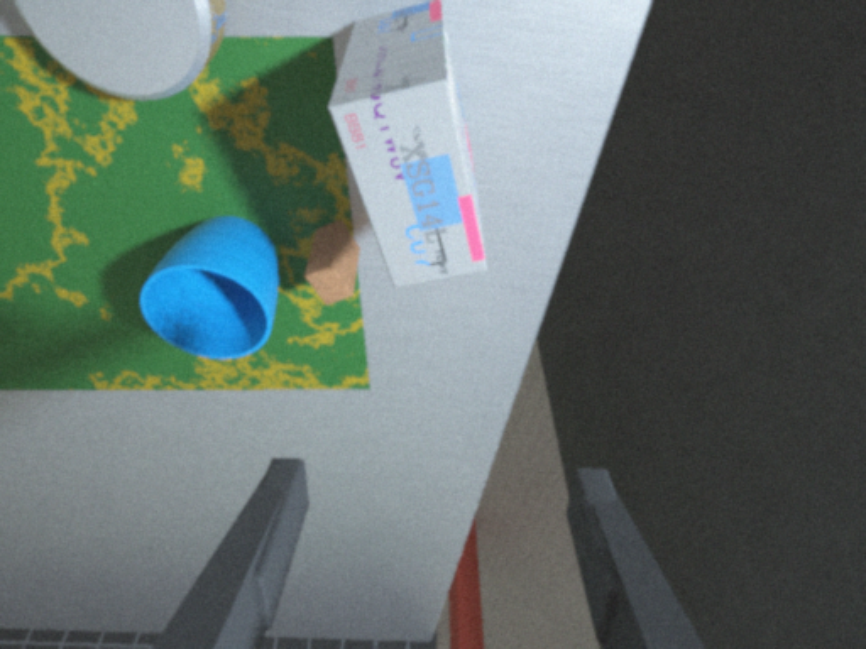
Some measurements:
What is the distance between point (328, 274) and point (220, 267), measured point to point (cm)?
6

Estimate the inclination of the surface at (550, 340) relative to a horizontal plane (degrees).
90

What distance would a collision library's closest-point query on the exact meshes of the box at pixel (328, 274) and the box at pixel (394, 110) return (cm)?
5

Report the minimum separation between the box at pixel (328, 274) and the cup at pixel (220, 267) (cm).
2

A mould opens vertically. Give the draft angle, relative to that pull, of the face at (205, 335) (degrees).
4

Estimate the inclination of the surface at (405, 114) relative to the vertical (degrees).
90

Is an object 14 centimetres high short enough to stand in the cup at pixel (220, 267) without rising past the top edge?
Nope.

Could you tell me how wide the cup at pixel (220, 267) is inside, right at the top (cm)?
7

